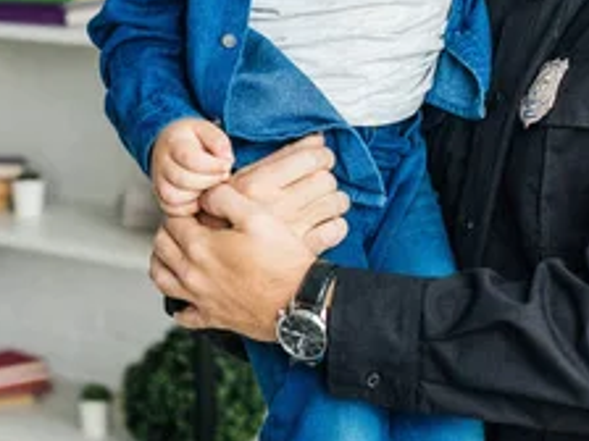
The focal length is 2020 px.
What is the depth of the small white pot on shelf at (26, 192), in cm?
439.1
